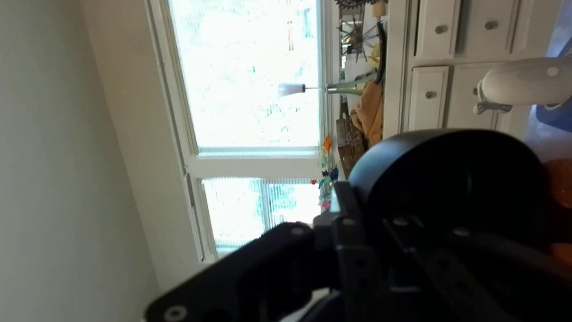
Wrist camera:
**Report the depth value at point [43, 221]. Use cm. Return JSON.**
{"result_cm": 171.4}

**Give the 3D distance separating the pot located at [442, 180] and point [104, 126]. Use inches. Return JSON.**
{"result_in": 87.8}

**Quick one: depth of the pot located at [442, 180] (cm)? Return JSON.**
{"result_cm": 18.2}

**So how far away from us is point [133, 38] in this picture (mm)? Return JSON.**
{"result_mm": 1970}

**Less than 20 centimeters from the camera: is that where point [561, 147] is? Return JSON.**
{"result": false}

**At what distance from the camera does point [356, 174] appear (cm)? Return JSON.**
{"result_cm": 16.6}

